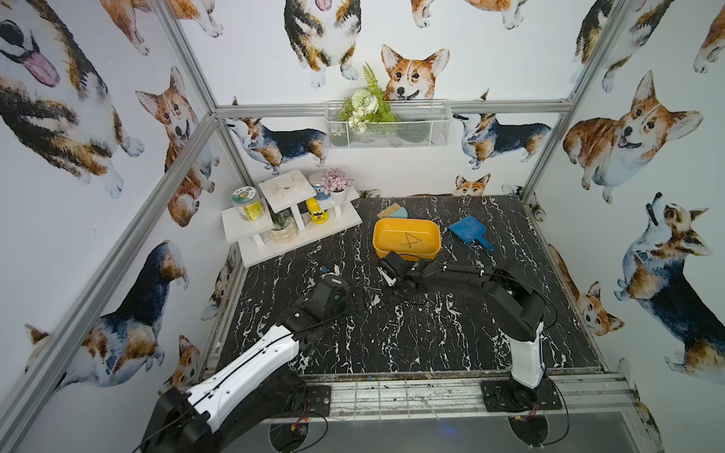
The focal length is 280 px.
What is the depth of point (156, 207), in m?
0.65
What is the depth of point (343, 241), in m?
1.10
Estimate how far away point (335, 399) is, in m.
0.76
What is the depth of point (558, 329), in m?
0.87
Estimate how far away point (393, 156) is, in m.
1.12
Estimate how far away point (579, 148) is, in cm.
95.1
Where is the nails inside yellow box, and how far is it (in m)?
(419, 239), 1.101 m
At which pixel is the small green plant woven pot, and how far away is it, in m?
(284, 229), 1.030 m
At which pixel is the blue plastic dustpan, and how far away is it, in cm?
(469, 229), 113.4 cm
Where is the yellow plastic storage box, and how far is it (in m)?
(416, 239), 1.100 m
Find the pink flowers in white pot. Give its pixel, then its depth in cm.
(335, 183), 92.9 cm
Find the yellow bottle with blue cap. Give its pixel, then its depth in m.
(318, 216), 1.095 m
